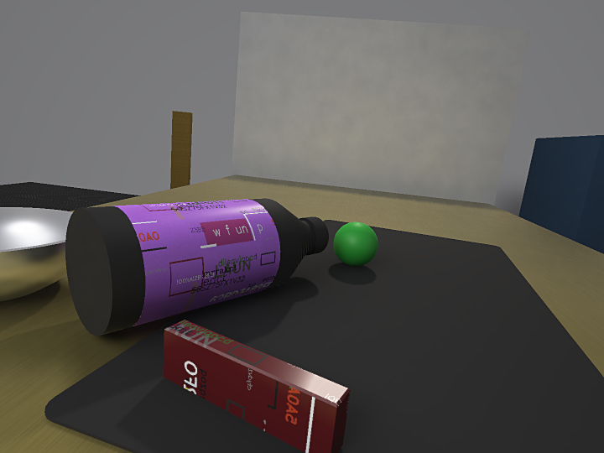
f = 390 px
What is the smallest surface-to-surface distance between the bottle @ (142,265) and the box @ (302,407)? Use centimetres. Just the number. 2.6
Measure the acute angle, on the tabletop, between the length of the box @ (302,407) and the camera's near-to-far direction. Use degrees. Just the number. 61
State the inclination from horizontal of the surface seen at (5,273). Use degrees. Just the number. 68
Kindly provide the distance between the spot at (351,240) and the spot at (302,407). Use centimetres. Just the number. 20.9
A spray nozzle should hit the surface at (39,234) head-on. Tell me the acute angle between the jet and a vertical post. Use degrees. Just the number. 57
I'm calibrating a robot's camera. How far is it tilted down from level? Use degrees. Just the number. 12
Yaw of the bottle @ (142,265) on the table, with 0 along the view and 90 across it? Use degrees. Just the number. 42
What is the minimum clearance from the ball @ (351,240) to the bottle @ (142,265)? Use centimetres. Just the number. 2.9
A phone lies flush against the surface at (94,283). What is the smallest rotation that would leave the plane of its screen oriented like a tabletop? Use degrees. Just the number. 90
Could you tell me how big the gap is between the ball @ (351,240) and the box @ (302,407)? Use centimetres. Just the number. 18.5
